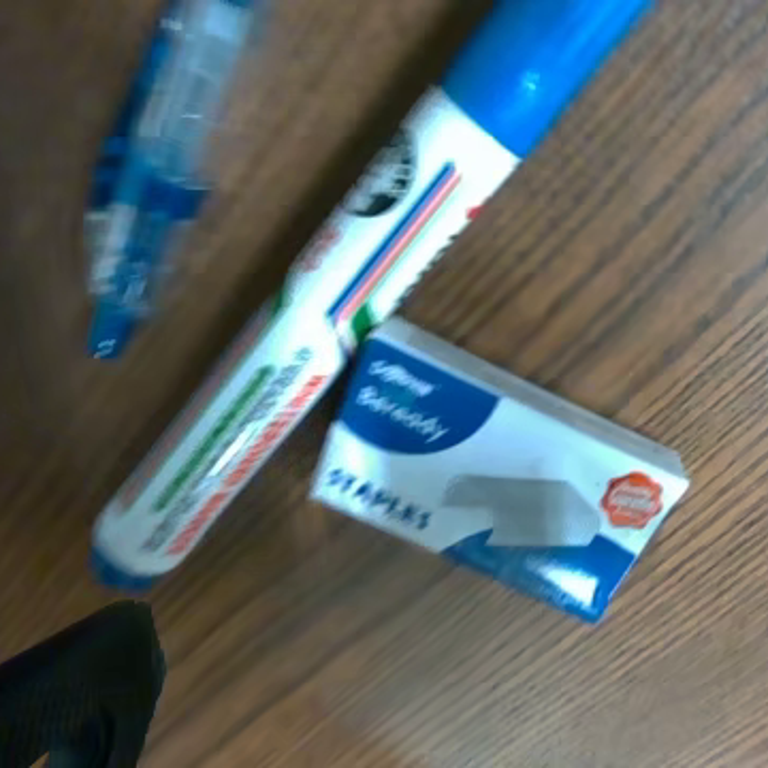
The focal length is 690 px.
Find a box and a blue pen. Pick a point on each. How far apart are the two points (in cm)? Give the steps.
Box: pixel (472, 466), depth ≈ 10.4 cm
Blue pen: pixel (148, 190), depth ≈ 10.1 cm
Offset in the image plane ≈ 6.3 cm
Depth offset = 10.4 - 10.1 = 0.3 cm
Total distance = sqrt(offset in the image plane^2 + depth offset^2) = sqrt(6.3^2 + 0.3^2) = 6.3 cm
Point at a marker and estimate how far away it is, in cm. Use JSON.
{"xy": [542, 43], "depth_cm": 8.5}
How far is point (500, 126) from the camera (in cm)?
8.8
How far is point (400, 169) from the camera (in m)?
0.092
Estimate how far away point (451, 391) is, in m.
0.101
